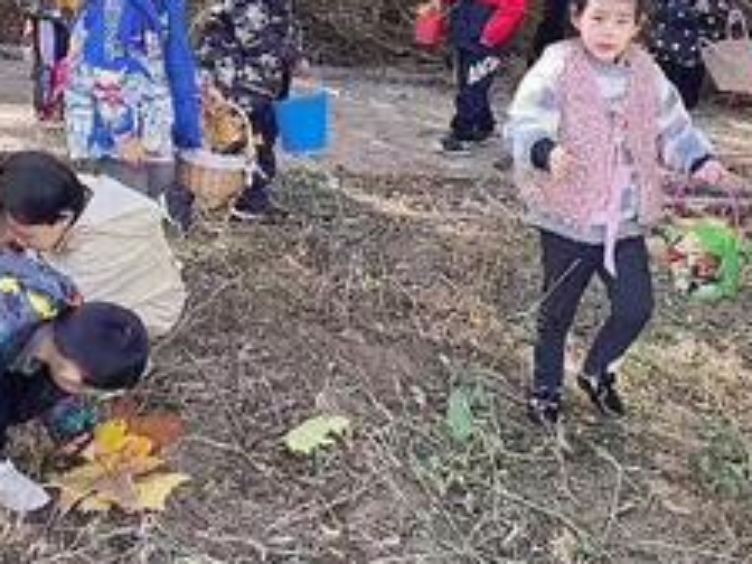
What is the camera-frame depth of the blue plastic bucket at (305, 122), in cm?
584.0
